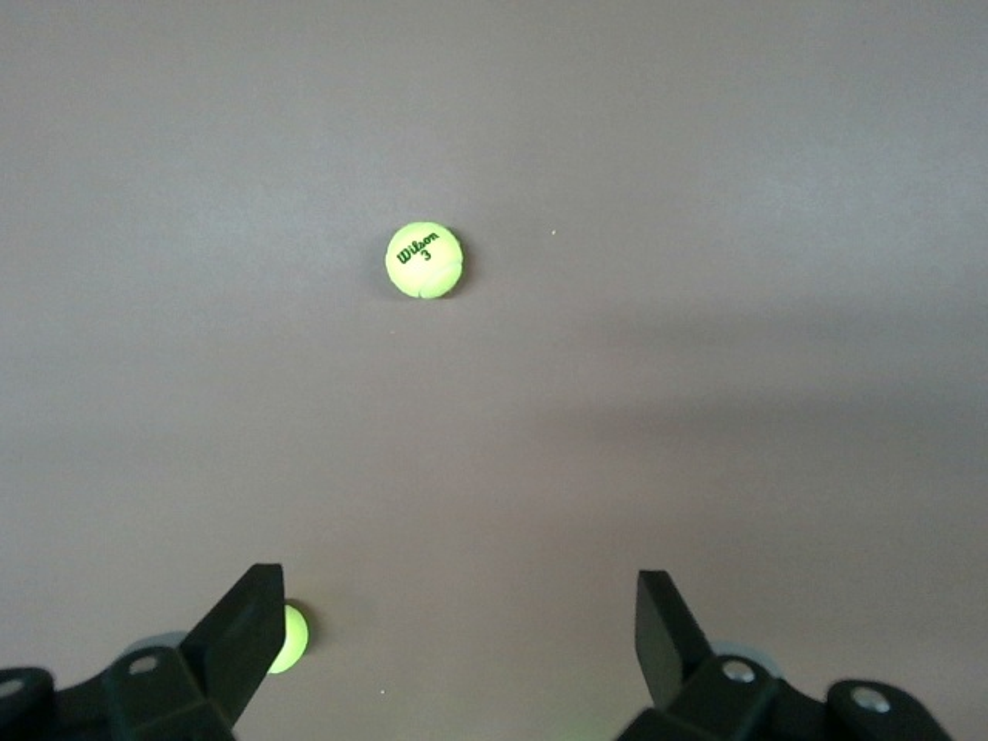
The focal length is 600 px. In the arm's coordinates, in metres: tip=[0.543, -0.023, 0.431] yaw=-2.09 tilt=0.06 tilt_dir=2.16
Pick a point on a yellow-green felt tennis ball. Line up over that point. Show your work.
Yellow-green felt tennis ball: pixel (425, 260)
Going straight down, the gripper lands at: (500, 377)
Gap right in the picture ≈ -0.061 m
Gap up in the picture ≈ 0.113 m
Picture right, in the arm's axes = (cos(yaw), sin(yaw)) = (cos(-2.09), sin(-2.09)) = (-0.496, -0.868)
Picture up, in the arm's axes = (-sin(yaw), cos(yaw)) = (0.868, -0.496)
Move = gap right * picture right + gap up * picture up = -0.061 * (-0.496, -0.868) + 0.113 * (0.868, -0.496) = (0.128, -0.003) m
Goal = tip + move = (0.543, -0.023) + (0.128, -0.003) = (0.671, -0.026) m
Length of the move = sqrt(0.128^2 + (-0.003)^2) = 0.128 m
Lined up before the move (within 0.02 m)? 0.128 >= 0.02, so no
